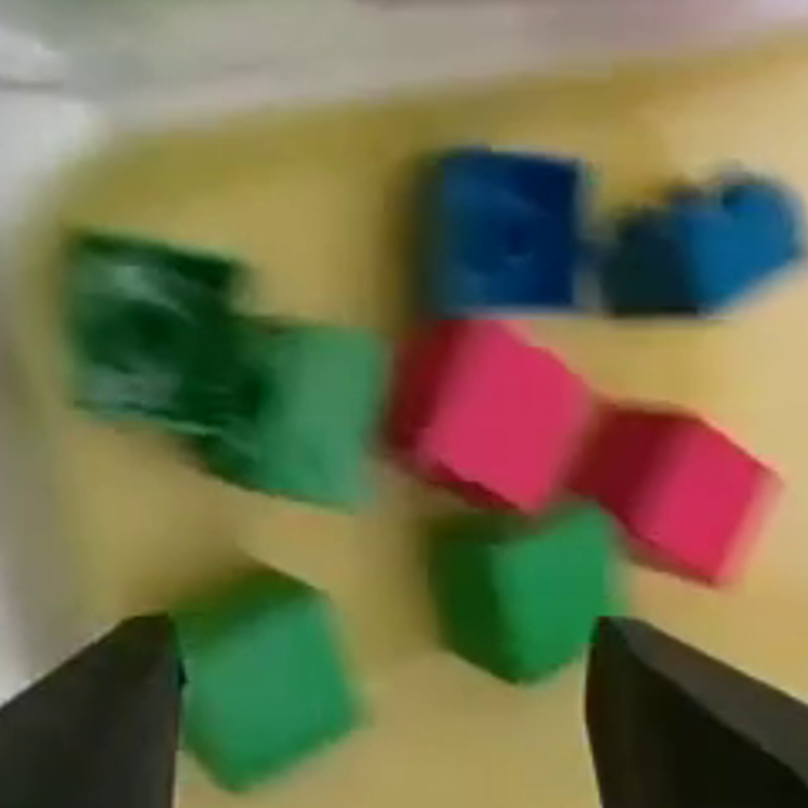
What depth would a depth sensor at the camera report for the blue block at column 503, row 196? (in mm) 228 mm
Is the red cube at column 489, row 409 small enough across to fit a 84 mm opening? yep
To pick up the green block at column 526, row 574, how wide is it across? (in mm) 40 mm
